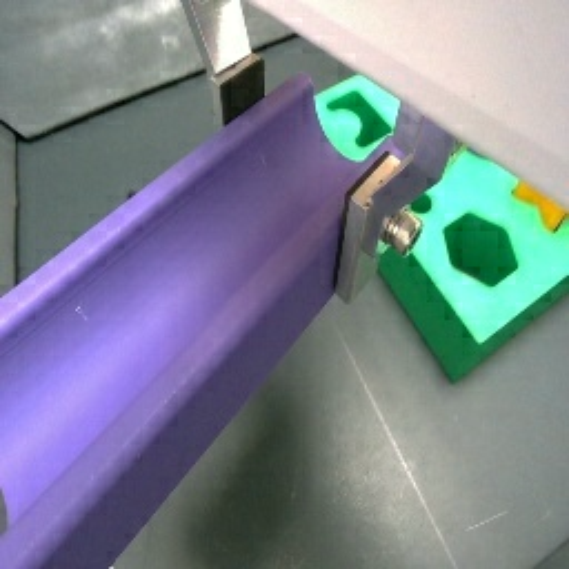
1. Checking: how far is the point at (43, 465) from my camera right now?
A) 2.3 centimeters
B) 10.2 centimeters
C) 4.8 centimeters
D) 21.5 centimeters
B
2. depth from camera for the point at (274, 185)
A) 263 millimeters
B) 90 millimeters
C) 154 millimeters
C
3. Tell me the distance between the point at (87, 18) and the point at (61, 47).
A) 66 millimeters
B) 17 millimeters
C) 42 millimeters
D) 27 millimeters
C
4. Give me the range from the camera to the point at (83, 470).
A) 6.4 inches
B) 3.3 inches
B
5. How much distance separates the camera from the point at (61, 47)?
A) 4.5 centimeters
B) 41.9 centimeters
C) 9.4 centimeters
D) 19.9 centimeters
B
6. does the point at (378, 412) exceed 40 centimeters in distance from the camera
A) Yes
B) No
B
